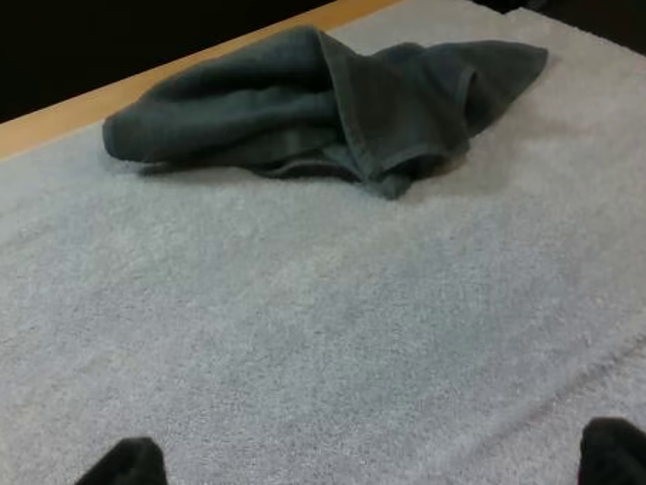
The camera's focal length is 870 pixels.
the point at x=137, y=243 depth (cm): 59.5
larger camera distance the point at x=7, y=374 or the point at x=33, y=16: point at x=33, y=16
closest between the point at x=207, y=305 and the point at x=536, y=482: point at x=536, y=482
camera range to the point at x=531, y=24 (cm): 83.2
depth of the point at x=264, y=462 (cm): 44.1
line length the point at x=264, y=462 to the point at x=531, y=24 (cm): 55.2
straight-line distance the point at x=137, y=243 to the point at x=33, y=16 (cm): 33.2
